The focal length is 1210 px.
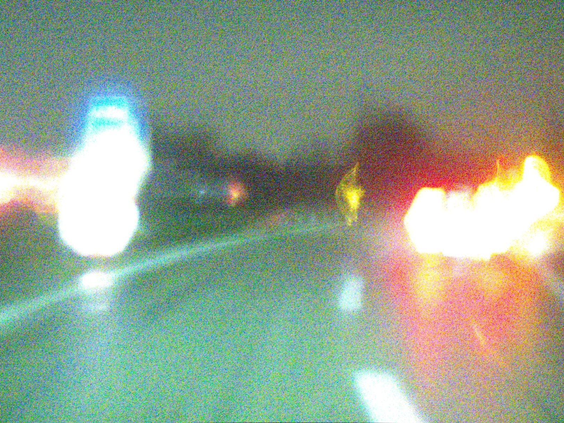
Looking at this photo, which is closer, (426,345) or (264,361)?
(264,361)

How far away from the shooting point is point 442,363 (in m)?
11.4

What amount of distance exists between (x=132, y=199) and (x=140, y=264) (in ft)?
4.46

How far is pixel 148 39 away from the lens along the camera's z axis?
27791 millimetres

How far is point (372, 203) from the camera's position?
53739 millimetres

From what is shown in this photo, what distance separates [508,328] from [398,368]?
150 inches

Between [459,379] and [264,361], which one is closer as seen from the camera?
[459,379]

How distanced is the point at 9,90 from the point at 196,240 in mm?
6020

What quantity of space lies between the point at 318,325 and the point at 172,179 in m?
14.7

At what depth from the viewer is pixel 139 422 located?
8012 millimetres

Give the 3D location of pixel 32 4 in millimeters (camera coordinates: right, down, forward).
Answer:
(-5696, -4709, 27625)

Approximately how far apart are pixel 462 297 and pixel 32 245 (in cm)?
989

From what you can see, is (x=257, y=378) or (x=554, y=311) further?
(x=554, y=311)

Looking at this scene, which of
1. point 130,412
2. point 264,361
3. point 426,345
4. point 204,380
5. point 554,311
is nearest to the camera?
point 130,412

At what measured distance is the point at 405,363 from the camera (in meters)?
11.2

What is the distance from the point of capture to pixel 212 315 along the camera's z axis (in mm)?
14920

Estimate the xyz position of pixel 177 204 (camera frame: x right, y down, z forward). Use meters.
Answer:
(-2.22, -0.14, 25.49)

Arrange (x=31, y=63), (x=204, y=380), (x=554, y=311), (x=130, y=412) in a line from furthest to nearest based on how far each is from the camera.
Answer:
(x=31, y=63) > (x=554, y=311) > (x=204, y=380) > (x=130, y=412)

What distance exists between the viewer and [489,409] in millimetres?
8836

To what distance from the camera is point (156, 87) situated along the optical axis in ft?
93.0

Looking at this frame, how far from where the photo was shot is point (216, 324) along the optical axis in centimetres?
1421

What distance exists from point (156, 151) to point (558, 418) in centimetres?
2053

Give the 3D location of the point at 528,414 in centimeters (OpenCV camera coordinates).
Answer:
(175, 143, 855)
